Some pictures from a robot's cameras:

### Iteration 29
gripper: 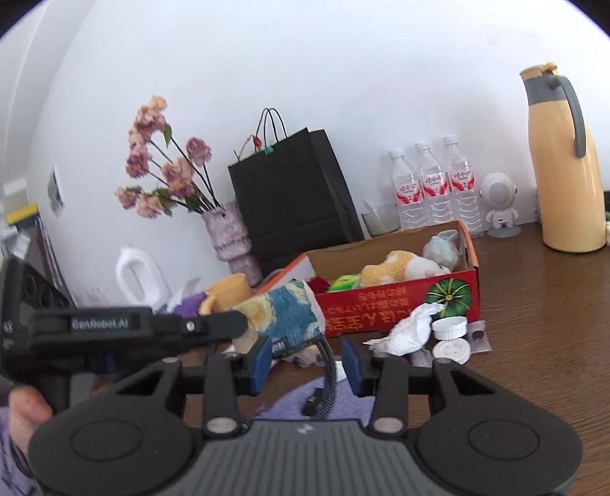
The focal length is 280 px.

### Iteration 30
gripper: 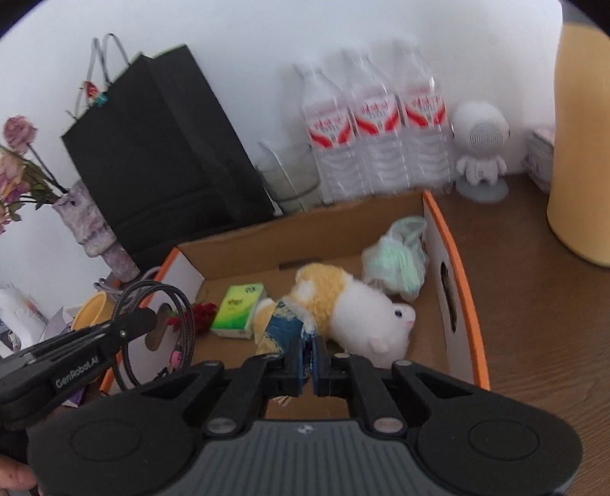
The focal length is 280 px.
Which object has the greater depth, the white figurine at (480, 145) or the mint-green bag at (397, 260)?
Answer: The white figurine
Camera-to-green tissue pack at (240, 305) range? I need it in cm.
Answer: 31.3cm
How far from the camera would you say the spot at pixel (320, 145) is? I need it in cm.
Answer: 33.9cm
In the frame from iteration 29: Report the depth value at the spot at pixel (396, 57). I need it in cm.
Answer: 47.9cm
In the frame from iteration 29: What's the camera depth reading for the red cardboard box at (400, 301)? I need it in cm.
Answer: 32.5cm
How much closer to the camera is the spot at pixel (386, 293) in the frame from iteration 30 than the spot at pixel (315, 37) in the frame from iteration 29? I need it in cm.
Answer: 29.2cm
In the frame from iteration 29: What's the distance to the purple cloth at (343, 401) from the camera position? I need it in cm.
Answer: 25.9cm
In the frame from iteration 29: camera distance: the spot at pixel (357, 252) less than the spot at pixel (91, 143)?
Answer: Yes
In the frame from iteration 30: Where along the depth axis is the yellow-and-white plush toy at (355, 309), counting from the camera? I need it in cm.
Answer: 22.2cm
